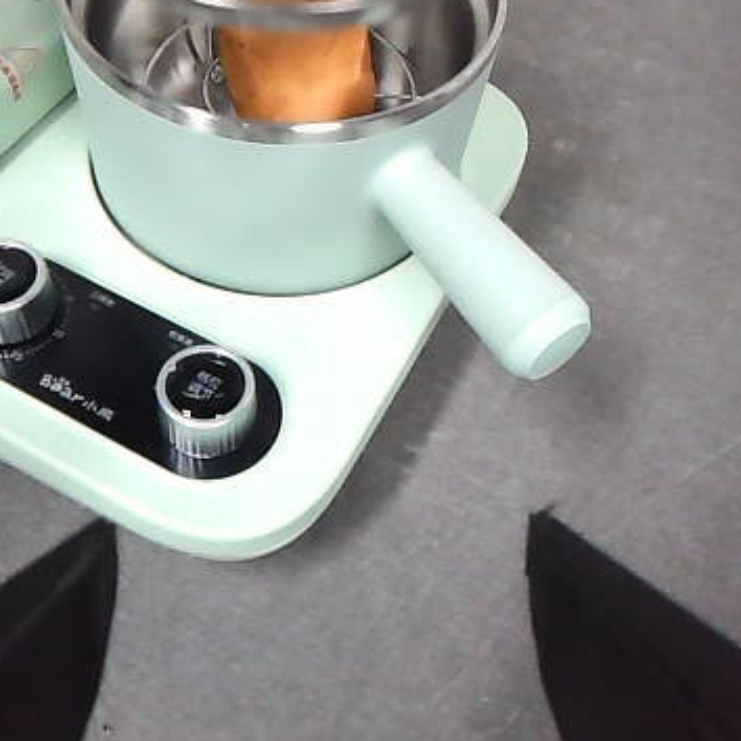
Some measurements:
If each object's y is its pixel distance from the top edge of the image, which is nearer zero, the steamer handle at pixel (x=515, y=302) or the orange-brown potato?
=> the orange-brown potato
To get the orange-brown potato sliding toward the steamer handle, which side of it do I hit, right or left, camera view?
=> left
To push the steamer handle closer to the orange-brown potato, which way in the camera image should the gripper shove it, right or left?
=> left
Treating the image as a 2D array with row 0 at the bottom, is the orange-brown potato in a higher-numbered row than the steamer handle?
=> yes
